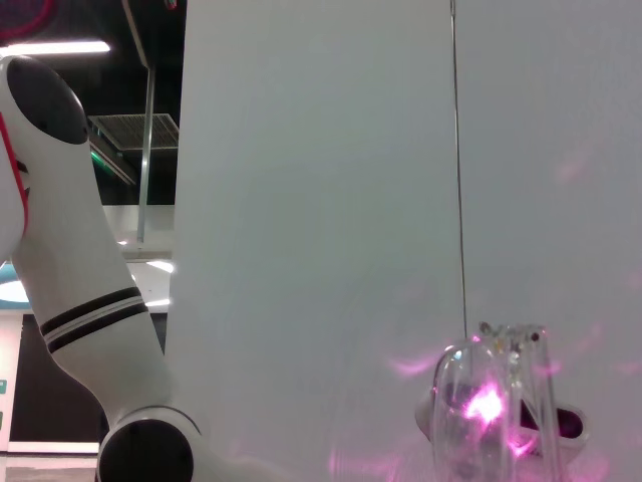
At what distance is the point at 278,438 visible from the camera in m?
0.708

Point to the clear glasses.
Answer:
(486, 406)

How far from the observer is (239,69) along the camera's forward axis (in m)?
0.864

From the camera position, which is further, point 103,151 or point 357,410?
point 103,151

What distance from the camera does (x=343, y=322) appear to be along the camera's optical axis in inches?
28.99

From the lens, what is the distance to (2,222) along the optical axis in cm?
35.5

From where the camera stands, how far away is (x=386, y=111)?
0.815 meters

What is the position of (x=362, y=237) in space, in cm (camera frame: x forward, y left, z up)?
(76.7, -4.4, 0.6)

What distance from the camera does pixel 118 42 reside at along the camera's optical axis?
3.635 metres

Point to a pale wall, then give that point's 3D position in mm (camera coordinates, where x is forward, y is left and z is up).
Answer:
(331, 201), at (787, -5, 54)

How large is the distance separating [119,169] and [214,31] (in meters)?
3.441

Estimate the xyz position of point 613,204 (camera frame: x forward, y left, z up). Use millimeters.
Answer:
(740, -345, 46)

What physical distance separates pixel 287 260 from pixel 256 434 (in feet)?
0.693

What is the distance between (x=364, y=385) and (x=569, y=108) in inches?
17.14

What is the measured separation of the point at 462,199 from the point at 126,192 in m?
3.693

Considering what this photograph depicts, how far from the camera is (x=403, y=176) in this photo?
0.785m

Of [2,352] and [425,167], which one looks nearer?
[425,167]

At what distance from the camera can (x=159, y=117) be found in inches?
149.45
